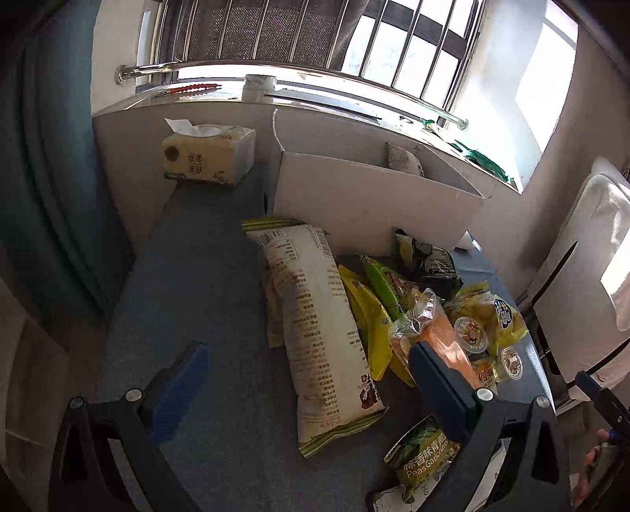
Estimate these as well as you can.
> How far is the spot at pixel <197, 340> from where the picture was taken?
183 millimetres
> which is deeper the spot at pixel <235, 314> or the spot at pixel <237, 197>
the spot at pixel <237, 197>
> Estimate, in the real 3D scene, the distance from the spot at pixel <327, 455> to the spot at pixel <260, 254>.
209 millimetres
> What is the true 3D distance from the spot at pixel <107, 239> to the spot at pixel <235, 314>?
503 millimetres
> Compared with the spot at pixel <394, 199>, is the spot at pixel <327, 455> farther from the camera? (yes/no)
no
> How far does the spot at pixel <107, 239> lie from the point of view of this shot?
437 millimetres
